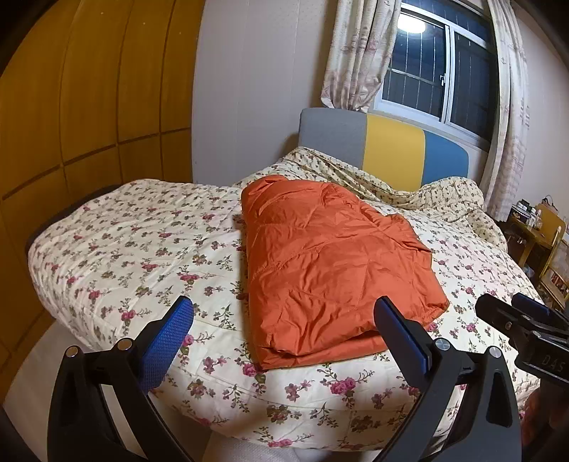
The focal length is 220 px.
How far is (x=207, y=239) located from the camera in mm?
423

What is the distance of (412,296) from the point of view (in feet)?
0.70

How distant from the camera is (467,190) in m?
0.99

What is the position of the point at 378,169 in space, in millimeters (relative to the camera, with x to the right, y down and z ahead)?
(520, -372, 1101)

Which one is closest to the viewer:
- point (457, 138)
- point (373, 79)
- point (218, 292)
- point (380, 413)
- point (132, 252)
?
point (380, 413)

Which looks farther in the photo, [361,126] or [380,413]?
[361,126]

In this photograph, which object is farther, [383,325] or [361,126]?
[361,126]

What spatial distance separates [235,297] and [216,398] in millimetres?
153

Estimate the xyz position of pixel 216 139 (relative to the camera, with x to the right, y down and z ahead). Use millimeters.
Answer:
(-551, -790, 1602)

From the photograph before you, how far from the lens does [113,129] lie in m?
0.83

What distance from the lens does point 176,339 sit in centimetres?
8.5

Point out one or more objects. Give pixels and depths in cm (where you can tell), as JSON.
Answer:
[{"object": "orange padded jacket", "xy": [331, 270], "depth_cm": 22.3}, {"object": "curtained window", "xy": [441, 68]}]

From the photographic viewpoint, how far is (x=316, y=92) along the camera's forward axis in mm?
1259

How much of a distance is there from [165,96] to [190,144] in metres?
0.54

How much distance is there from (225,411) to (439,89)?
6.807 ft

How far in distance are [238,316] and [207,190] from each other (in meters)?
0.48

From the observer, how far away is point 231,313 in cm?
28.4

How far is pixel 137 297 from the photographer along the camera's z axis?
0.892 feet
